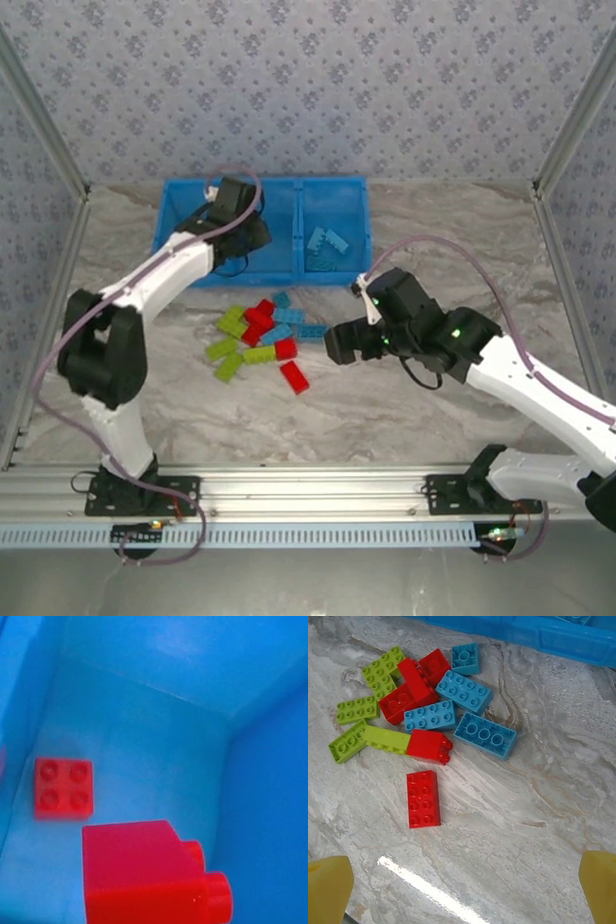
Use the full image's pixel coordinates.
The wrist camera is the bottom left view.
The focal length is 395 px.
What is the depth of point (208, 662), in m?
0.239
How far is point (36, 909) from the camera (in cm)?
21.9
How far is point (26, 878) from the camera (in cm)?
22.1
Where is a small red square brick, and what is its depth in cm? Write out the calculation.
Location: (63, 789)
Endpoints: (63, 759), (63, 820)
Apparent span = 820 - 759 = 61 px
Actual span ≈ 3.4 cm
Depth = focal length · actual span / apparent span = 395 · 3.4 / 61 = 22.0 cm
